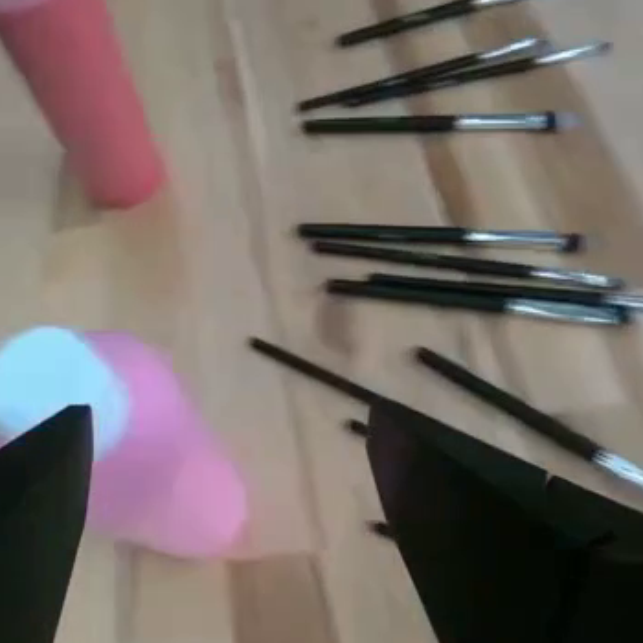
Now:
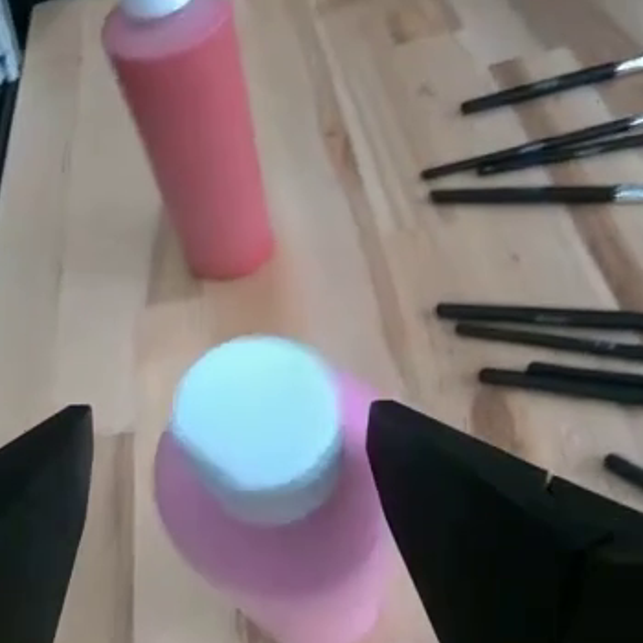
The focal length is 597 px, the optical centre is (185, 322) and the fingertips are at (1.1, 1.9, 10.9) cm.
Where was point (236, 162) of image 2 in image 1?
[112, 103]
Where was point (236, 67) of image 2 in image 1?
[102, 16]
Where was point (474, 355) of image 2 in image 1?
[325, 269]
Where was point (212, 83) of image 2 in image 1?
[78, 34]
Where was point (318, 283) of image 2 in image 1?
[201, 208]
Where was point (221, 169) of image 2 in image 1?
[99, 110]
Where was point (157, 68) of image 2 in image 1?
[27, 21]
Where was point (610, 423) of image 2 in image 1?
[425, 323]
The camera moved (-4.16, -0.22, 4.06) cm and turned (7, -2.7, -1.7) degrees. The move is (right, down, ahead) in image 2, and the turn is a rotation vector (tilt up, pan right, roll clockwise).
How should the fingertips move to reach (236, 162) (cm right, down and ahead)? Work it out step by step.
Match in image 1: (112, 103)
Lens distortion: small
Corrected for the turn = (112, 103) rotated by (-7, 2.7, 1.7) degrees = (148, 182)
Parallax in x = 148 - 236 = -88 px
Pixels from centre = 148 - 185 = -37 px
Depth = (focal length * move right - pixels from centre * move ahead) / parallax = (597 * (-4.16) - (-37) * 4.06) / (-88) = (-2483.52 - (-150.22)) / (-88) = -2333.3 / (-88) = 26.5 cm
Right of the camera = (x - centre x) * depth / focal length = (236 - 185) * 26.5 / 597 = 2.3 cm
Down from the camera = (y - centre y) * depth / focal length = (162 - 322) * 26.5 / 597 = -7.1 cm
From the fingertips = (right, down, depth) - fingertips = (2.3, -7.1, 26.5) - (1.1, 1.9, 10.9) = (1.2, -9.0, 15.6) cm
If I closed now, would that point be between the fingertips? no
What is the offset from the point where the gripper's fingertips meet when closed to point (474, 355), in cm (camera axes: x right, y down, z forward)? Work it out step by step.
Match in image 1: (325, 269)
Lens distortion: small
Corrected for the turn = (325, 269) rotated by (-7, 2.7, 1.7) degrees = (355, 347)
Parallax in x = 355 - 474 = -119 px
Pixels from centre = 355 - 185 = 170 px
Depth = (focal length * move right - pixels from centre * move ahead) / parallax = (597 * (-4.16) - 170 * 4.06) / (-119) = (-2483.52 - 690.2) / (-119) = -3173.72 / (-119) = 26.7 cm
Right of the camera = (x - centre x) * depth / focal length = (474 - 185) * 26.7 / 597 = 12.9 cm
Down from the camera = (y - centre y) * depth / focal length = (355 - 322) * 26.7 / 597 = 1.5 cm
From the fingertips = (right, down, depth) - fingertips = (12.9, 1.5, 26.7) - (1.1, 1.9, 10.9) = (11.8, -0.4, 15.8) cm
If I closed now, would that point be between the fingertips? no
